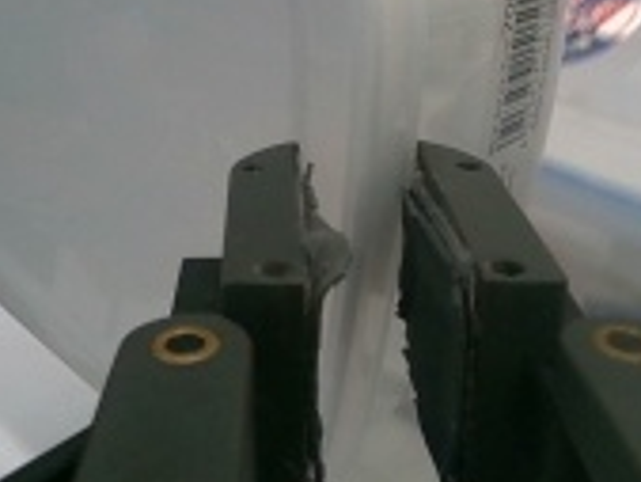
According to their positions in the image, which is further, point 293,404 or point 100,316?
point 100,316

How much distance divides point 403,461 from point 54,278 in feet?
0.924

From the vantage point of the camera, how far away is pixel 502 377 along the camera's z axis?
0.251 feet

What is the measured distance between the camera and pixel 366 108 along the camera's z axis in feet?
0.332

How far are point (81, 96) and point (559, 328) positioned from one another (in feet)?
0.380

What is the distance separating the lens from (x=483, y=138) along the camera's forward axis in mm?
146

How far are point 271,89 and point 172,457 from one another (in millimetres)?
72

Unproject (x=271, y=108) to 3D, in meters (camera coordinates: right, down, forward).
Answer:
(-0.007, -0.020, 0.120)

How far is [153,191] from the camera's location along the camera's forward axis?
159mm

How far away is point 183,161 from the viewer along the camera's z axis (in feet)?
0.485

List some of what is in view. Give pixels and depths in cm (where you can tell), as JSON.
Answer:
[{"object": "barcode sticker", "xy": [521, 62], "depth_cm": 14.6}, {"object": "red-and-blue label", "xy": [608, 13]}]

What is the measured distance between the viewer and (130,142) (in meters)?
0.158

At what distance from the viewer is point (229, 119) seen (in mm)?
131

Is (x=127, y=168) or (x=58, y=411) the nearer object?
(x=127, y=168)

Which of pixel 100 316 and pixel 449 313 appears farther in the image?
pixel 100 316

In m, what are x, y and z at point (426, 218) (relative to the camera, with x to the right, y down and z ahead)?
(0.012, -0.003, 0.092)

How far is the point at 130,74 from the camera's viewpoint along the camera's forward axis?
0.148 meters

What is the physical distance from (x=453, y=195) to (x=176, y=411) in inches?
1.71
